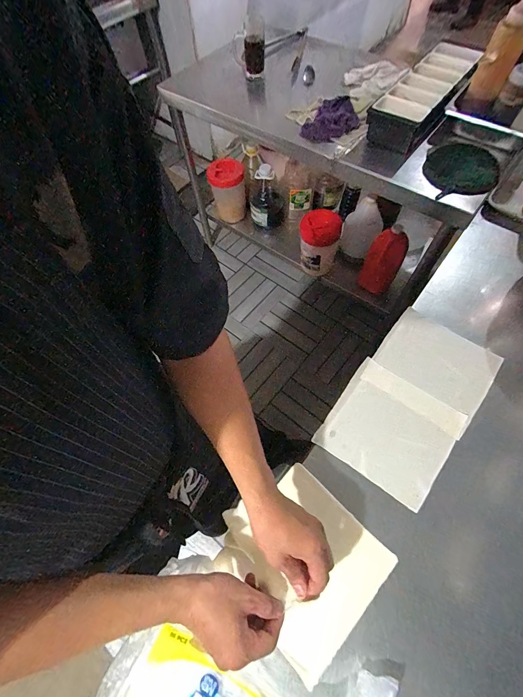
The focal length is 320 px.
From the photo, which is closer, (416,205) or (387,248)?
(416,205)

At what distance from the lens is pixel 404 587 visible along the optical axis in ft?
1.616

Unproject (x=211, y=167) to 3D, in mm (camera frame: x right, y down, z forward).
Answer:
(-230, -837, 1464)

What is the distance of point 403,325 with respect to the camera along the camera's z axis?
0.686 metres

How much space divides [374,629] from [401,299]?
112.2 centimetres

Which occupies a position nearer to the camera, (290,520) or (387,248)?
(290,520)

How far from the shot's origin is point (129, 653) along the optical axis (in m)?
0.471

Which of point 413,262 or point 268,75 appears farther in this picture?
point 413,262

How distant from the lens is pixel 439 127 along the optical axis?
3.056 ft

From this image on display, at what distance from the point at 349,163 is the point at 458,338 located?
1.980 feet

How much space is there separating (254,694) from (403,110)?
1.310 meters

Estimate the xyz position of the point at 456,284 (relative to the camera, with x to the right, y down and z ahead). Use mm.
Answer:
(463, -151, 752)

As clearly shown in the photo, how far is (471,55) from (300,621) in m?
1.469

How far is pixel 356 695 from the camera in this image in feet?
1.312

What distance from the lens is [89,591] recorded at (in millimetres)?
324

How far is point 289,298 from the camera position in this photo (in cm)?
163.2

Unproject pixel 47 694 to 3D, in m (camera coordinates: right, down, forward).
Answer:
(-0.661, 1.070, 0.979)

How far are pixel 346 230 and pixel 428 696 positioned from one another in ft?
4.413

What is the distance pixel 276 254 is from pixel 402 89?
2.640ft

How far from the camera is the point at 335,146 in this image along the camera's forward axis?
0.951m

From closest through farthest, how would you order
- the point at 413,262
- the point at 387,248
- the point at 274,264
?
1. the point at 387,248
2. the point at 413,262
3. the point at 274,264

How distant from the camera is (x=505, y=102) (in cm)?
83.9

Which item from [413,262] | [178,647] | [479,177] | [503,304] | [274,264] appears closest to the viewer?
[178,647]
